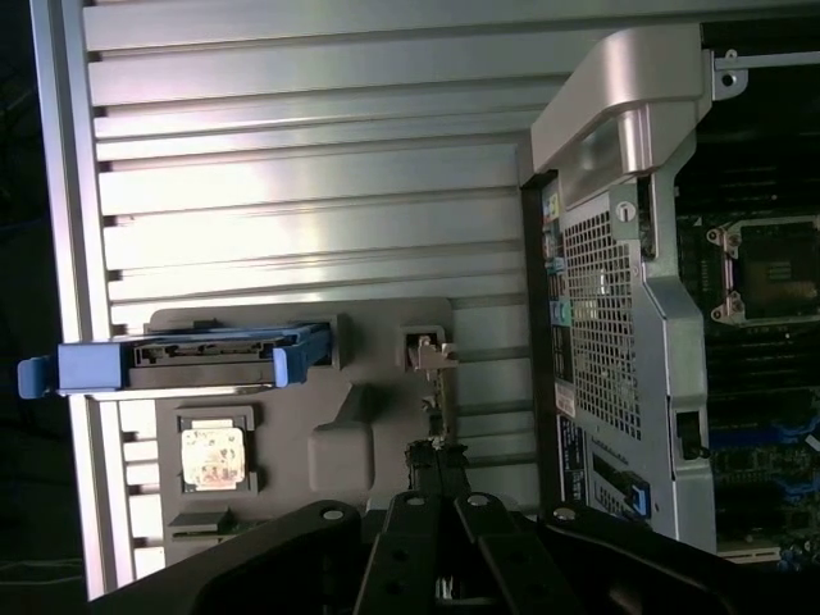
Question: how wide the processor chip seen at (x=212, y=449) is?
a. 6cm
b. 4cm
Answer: b. 4cm

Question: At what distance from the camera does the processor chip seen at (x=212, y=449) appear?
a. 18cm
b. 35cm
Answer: b. 35cm

